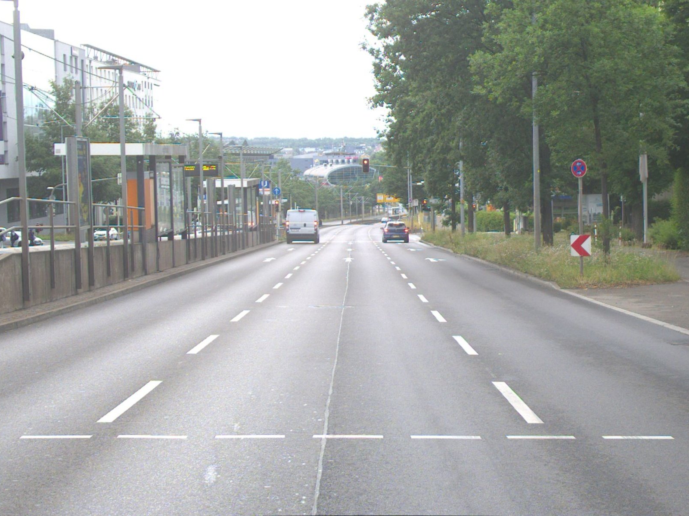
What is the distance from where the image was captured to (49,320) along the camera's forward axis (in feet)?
75.8

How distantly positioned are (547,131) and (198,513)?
120 feet

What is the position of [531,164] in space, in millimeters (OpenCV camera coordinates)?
(5990, -2985, 47207)

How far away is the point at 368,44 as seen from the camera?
4735cm

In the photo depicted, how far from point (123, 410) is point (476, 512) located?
508 centimetres

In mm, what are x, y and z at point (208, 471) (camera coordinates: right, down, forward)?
(-858, 1338, 9300)

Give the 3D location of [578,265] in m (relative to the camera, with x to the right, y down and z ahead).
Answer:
(5.67, 0.19, 35.67)

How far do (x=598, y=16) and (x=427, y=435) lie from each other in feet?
84.1

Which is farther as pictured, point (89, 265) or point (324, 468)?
point (89, 265)

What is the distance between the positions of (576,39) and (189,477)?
27778 mm

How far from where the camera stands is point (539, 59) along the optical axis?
3598 centimetres

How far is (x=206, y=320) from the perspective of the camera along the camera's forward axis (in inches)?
922

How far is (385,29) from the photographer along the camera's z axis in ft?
154

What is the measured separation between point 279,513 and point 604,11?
101ft

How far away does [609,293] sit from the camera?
31.5 m

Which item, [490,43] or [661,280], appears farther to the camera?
[490,43]

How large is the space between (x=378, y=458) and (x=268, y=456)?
74 centimetres

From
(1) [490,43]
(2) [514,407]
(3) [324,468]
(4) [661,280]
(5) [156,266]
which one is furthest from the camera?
(1) [490,43]

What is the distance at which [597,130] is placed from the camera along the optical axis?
3782 cm

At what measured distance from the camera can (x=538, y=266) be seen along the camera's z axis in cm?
4122

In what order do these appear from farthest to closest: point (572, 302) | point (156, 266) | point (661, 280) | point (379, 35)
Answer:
point (379, 35), point (156, 266), point (661, 280), point (572, 302)

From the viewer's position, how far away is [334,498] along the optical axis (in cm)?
841

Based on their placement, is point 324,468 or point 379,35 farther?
point 379,35
